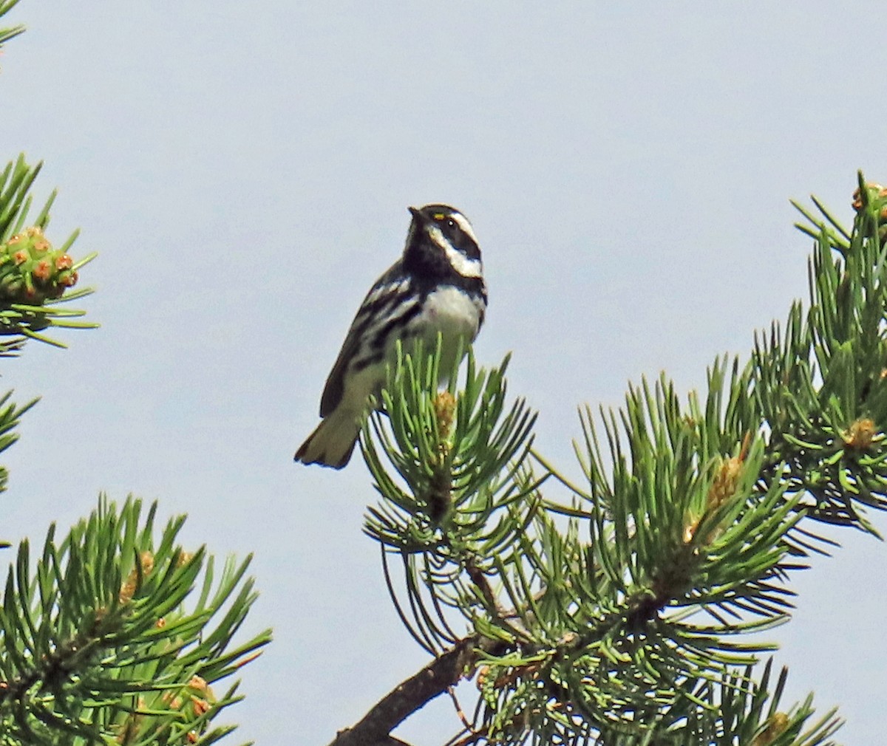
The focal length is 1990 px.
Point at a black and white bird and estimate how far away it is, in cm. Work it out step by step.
Location: (402, 316)
Edges: (307, 462), (469, 222)
Size in the image = sqrt((469 - 307)**2 + (462 - 222)**2) = 290 px
Real size ~ 10.8 cm
Distance = focal length * real size / size in the image = 1990 * 10.8 / 290 = 74.1 cm
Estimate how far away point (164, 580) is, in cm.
37.8
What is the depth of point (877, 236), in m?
0.41
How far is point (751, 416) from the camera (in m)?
0.41
